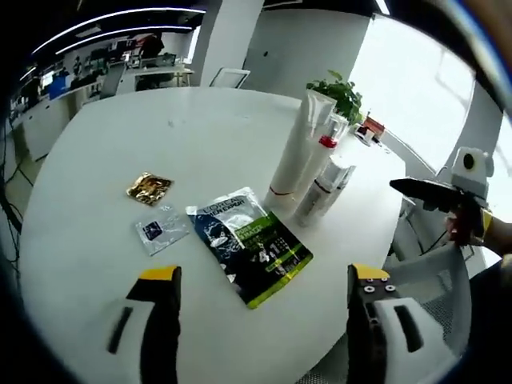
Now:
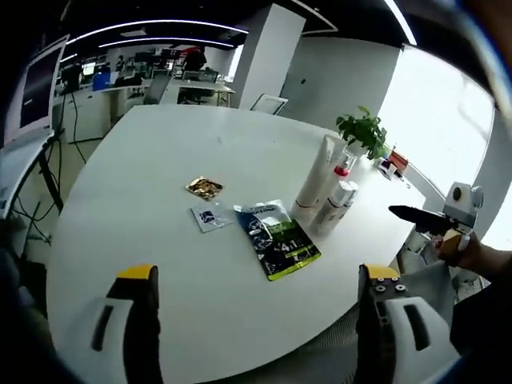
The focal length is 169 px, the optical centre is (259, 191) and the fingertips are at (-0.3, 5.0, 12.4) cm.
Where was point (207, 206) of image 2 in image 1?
[153, 214]
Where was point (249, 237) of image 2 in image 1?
[212, 251]
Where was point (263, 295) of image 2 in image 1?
[245, 330]
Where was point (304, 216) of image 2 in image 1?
[283, 206]
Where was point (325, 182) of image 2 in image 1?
[309, 159]
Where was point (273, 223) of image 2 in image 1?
[243, 224]
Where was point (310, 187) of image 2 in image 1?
[289, 167]
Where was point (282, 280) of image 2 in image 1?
[264, 304]
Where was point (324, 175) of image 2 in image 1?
[307, 149]
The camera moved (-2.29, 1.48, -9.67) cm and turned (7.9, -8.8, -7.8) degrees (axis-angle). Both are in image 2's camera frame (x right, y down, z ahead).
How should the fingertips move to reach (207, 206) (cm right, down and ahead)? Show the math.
Match in image 1: (153, 214)
Lens distortion: too large to triangulate
Depth ≈ 31.9 cm
Right of the camera ≈ -10.1 cm
Down from the camera ≈ 2.9 cm
Offset = (right, down, depth) − fingertips = (-10.1, 2.9, 31.9) − (-0.3, 5.0, 12.4) = (-9.8, -2.1, 19.5) cm
If I closed now, would that point be between the fingertips? no
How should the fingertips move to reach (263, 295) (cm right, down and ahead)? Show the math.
Match in image 1: (245, 330)
Lens distortion: too large to triangulate
Depth ≈ 21.1 cm
Right of the camera ≈ 0.6 cm
Down from the camera ≈ 15.0 cm
Offset = (right, down, depth) − fingertips = (0.6, 15.0, 21.1) − (-0.3, 5.0, 12.4) = (0.9, 10.0, 8.7) cm
If I closed now, would that point be between the fingertips? no
